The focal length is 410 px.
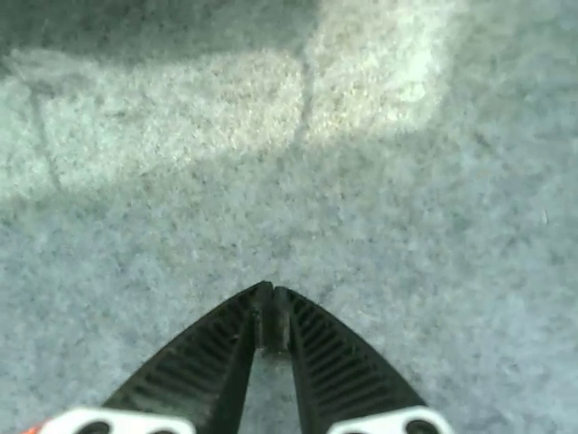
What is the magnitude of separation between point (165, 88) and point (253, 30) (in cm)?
3.5

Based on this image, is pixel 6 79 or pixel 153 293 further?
pixel 6 79

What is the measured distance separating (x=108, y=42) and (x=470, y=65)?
121 mm

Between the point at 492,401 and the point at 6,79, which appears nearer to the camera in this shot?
the point at 492,401

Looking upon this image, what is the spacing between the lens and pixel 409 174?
0.388 feet

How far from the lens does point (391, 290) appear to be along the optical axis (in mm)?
117

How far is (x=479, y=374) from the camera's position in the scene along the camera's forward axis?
11.0cm

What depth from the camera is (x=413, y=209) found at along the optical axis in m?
0.117

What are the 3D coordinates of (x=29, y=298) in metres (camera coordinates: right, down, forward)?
(-0.094, 0.028, 0.142)

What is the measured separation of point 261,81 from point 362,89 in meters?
0.033

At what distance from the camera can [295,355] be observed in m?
0.100

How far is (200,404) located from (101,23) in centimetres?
13.5

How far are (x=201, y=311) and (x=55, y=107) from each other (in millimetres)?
91

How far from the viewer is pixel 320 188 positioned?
124 millimetres

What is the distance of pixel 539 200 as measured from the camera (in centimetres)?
11.0

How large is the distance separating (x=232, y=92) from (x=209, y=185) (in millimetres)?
31

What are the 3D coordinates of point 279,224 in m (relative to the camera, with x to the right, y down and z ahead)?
(-0.006, 0.002, 0.126)

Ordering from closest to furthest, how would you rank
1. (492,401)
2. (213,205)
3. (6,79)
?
1. (492,401)
2. (213,205)
3. (6,79)

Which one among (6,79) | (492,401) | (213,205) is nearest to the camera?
(492,401)

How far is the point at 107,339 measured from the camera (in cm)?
13.5

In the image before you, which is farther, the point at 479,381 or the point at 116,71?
the point at 116,71

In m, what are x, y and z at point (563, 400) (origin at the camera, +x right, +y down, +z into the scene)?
(0.069, 0.048, 0.105)

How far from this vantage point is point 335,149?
124 mm
